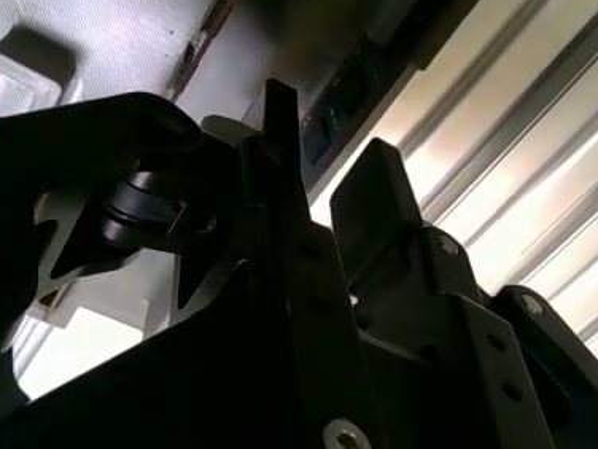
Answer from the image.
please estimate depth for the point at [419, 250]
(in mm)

approx. 115 mm

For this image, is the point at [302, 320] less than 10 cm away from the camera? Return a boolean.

true

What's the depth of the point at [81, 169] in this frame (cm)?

approx. 9.2 cm

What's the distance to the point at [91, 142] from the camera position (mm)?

approx. 95 mm

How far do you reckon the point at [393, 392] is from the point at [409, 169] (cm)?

approx. 10.5 cm

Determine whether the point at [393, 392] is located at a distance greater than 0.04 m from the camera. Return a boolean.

true

